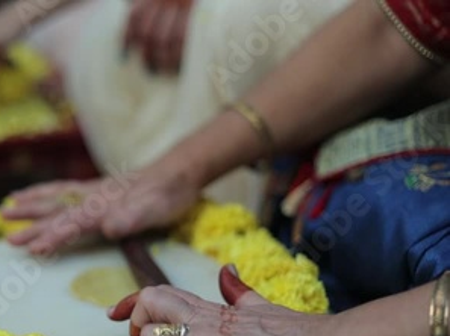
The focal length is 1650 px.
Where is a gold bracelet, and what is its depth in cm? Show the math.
Pixel: (255, 123)
Edges: (237, 102), (273, 150)
Span in the image = √((273 - 237)² + (150 - 102)²) = 60 px
Physical span ≈ 5.4 cm
Distance from the camera = focal length × physical span / span in the image = 1650 × 5.4 / 60 = 148.5 cm
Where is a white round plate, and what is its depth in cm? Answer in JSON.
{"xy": [50, 292], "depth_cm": 136.0}
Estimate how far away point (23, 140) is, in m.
1.929
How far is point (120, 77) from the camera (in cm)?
185.3
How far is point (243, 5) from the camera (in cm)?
161.9
